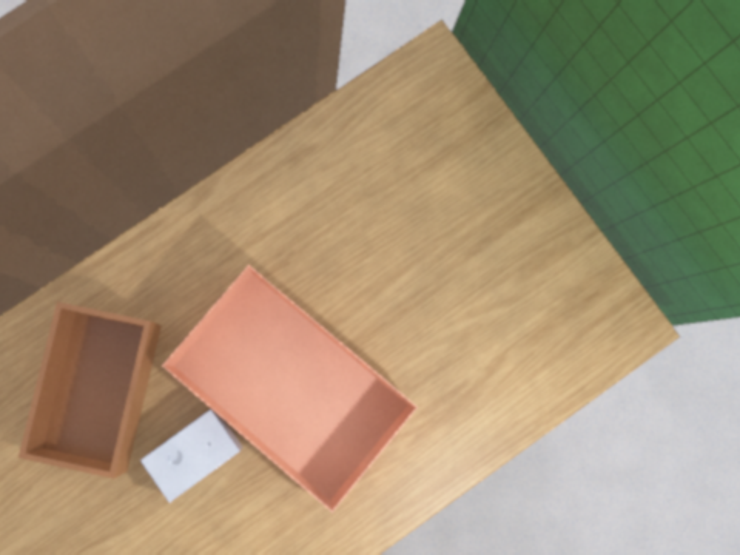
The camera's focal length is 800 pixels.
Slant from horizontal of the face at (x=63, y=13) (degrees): 90
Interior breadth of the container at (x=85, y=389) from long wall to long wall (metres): 0.105
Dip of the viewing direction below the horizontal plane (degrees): 82
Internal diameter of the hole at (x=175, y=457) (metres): 0.019
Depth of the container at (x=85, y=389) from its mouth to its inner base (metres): 0.067
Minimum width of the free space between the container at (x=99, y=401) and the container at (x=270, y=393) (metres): 0.027
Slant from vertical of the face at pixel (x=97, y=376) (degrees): 90
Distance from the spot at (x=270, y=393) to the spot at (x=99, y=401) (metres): 0.222
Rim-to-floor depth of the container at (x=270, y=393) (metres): 0.078
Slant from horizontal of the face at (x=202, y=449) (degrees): 2
